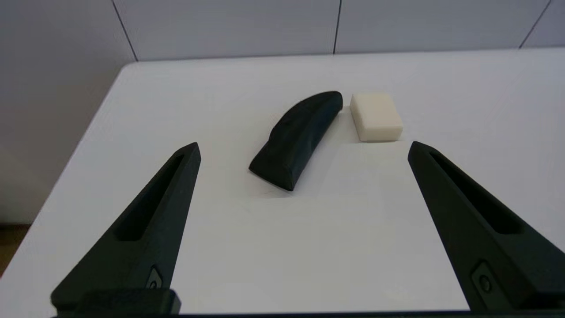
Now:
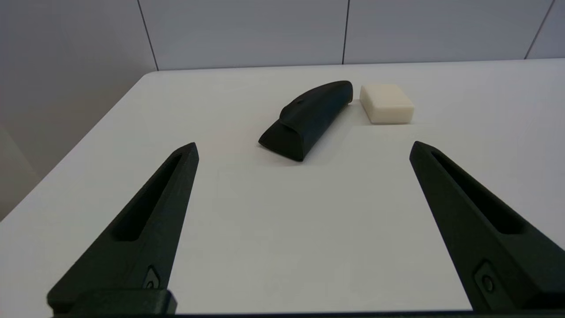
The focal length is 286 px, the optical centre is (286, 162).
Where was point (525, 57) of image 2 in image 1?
[521, 45]
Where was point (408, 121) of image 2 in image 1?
[397, 138]
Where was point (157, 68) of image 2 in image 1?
[136, 58]
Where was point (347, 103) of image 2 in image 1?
[336, 113]
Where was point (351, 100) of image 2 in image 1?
[341, 108]
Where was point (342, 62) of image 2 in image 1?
[333, 51]
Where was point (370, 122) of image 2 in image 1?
[359, 139]
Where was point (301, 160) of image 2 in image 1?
[291, 189]
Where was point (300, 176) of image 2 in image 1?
[291, 206]
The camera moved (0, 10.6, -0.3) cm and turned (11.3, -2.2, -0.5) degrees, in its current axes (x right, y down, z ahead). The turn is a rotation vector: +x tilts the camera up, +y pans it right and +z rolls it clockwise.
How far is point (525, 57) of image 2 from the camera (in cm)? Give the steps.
Same point in image 1: (521, 45)
Lens distortion: small
Without the rotation = (521, 45) rotated by (-11.3, 2.2, 0.5) degrees = (526, 106)
Disparity in y = 106 - 57 = 49 px
Pixels from centre = 106 - 162 = -56 px
Depth = (focal length · move down - pixels from centre · move ahead) / disparity = (286 · 10.6 - (-56) · (-0.3)) / 49 = (3031.6 - 16.8) / 49 = 3014.8 / 49 = 61.5 cm
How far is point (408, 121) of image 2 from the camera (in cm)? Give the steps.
Same point in image 1: (397, 138)
Lens distortion: small
Without the rotation = (397, 138) rotated by (-11.3, 2.2, 0.5) degrees = (410, 196)
Disparity in y = 196 - 121 = 75 px
Pixels from centre = 196 - 162 = 34 px
Depth = (focal length · move down - pixels from centre · move ahead) / disparity = (286 · 10.6 - 34 · (-0.3)) / 75 = (3031.6 - (-10.2)) / 75 = 3041.8 / 75 = 40.6 cm
